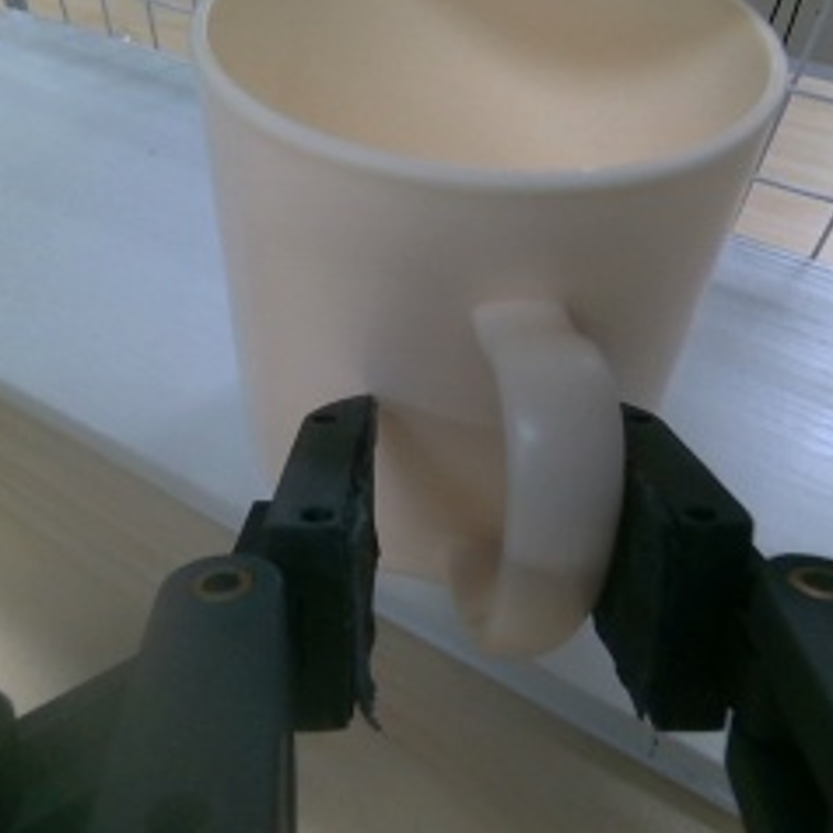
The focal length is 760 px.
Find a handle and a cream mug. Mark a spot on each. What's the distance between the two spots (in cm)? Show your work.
Handle: at (572, 530), depth: about 8.0 cm
Cream mug: at (484, 250), depth: about 9.7 cm
Gap across the image: about 3.4 cm
Depth gap = 9.7 - 8.0 = 1.7 cm
Straight-line distance = sqrt(gap across the image^2 + depth gap^2) = sqrt(3.4^2 + 1.7^2) = 3.8 cm
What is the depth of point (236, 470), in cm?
16.7
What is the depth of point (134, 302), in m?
0.205
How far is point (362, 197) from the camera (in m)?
0.079
